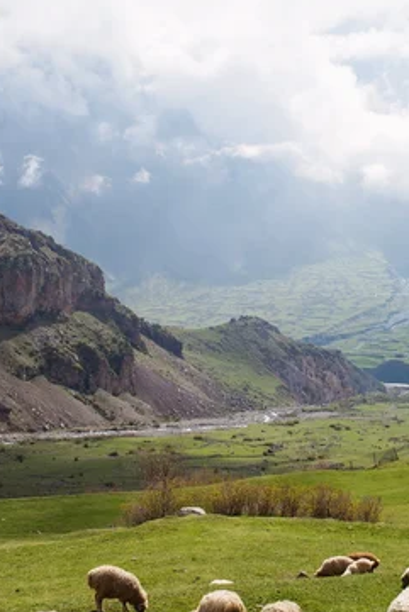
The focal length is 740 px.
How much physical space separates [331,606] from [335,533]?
20.0 m

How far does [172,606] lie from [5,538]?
3945 cm

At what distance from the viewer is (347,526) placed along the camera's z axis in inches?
1939

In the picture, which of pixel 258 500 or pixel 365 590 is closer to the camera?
pixel 365 590

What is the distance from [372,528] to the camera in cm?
4840

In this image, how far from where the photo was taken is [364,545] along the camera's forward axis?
4238cm

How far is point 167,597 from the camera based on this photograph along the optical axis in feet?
95.3

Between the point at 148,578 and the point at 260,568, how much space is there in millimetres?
5386

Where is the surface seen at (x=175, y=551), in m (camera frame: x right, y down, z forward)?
(-1.55, 13.56, 40.50)

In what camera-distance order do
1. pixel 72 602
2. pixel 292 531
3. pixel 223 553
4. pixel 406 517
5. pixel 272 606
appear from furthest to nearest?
1. pixel 406 517
2. pixel 292 531
3. pixel 223 553
4. pixel 72 602
5. pixel 272 606

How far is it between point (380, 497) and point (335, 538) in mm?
31286

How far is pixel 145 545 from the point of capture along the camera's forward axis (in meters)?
43.7

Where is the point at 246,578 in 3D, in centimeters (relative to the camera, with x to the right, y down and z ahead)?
(190, 1217, 3254)

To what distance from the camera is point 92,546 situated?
144ft

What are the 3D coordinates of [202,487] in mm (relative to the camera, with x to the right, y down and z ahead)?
(-126, 19148, 77203)

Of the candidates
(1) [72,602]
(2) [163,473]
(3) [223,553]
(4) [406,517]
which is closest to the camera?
(1) [72,602]

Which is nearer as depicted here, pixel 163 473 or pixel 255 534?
pixel 255 534

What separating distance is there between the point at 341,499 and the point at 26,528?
33.3 m

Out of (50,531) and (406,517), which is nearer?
(406,517)

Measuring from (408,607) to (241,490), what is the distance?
46.0 m

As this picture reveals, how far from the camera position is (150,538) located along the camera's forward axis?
45.9 meters

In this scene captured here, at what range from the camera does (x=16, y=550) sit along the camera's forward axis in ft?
145

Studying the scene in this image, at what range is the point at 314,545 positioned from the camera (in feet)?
138
